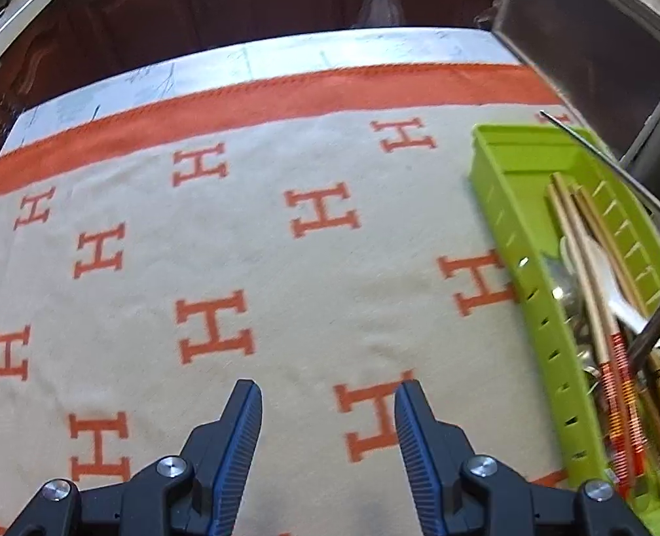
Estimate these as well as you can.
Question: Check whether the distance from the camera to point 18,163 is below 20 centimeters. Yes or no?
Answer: No.

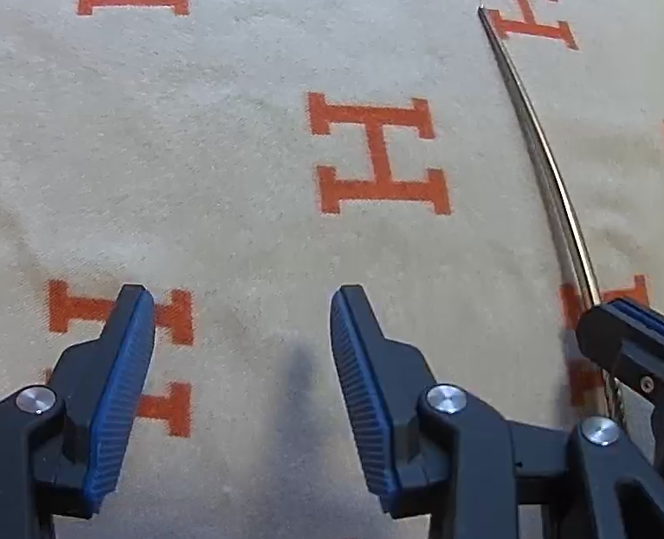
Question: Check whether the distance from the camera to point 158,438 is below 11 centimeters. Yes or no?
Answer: No.

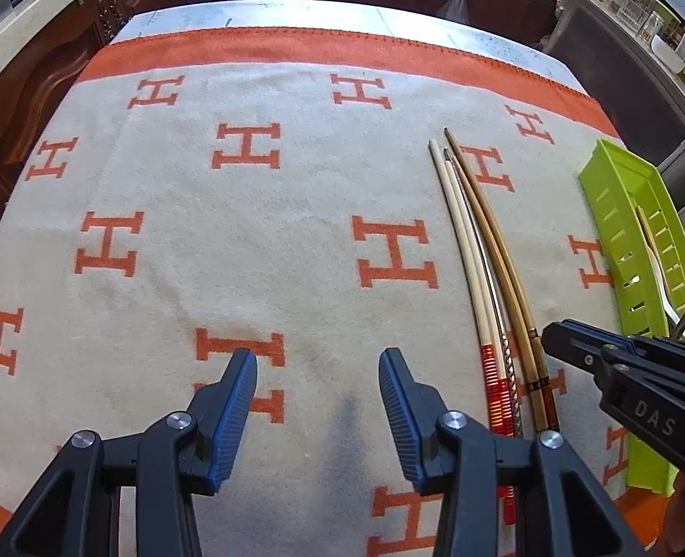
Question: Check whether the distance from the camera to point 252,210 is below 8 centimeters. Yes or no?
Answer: No.

